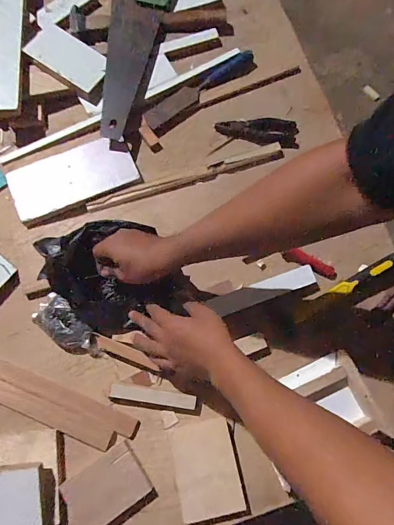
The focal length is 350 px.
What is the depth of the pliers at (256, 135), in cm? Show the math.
Opposite edges: (214, 124), (297, 135)
Actual size across the view ≈ 15.7 cm
Apparent size = √((297 − 214)² + (135 − 124)²) = 84 px
Depth = focal length × actual size ÷ apparent size = 350 × 15.7 ÷ 84 = 65.4 cm
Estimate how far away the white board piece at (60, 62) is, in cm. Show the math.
Opposite edges: (34, 36), (100, 81)
Actual size across the view ≈ 14.9 cm
Apparent size = √((100 − 34)² + (81 − 36)²) = 80 px
Depth = focal length × actual size ÷ apparent size = 350 × 14.9 ÷ 80 = 65.2 cm
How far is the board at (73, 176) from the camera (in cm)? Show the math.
Opposite edges: (13, 201), (131, 155)
Actual size across the view ≈ 22.5 cm
Apparent size = √((131 − 13)² + (201 − 155)²) = 127 px
Depth = focal length × actual size ÷ apparent size = 350 × 22.5 ÷ 127 = 62.0 cm
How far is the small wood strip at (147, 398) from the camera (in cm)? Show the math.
Opposite edges: (110, 389), (196, 402)
Actual size across the view ≈ 13.7 cm
Apparent size = √((196 − 110)² + (402 − 389)²) = 87 px
Depth = focal length × actual size ÷ apparent size = 350 × 13.7 ÷ 87 = 55.1 cm
